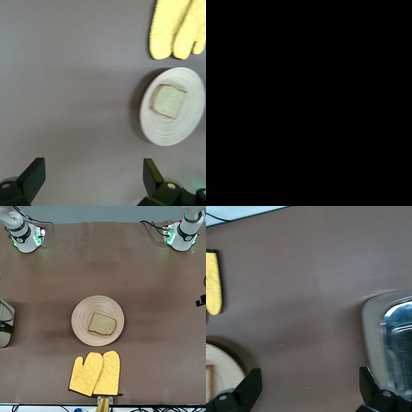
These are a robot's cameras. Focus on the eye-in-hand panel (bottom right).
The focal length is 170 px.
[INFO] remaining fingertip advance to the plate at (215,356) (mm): 295
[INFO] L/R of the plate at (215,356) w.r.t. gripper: left
